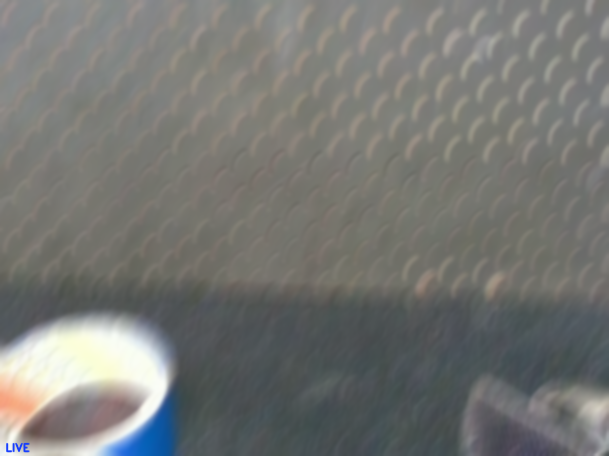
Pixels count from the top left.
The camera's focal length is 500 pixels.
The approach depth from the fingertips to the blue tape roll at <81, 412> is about 12.8 centimeters.
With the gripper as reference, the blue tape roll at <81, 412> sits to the left.
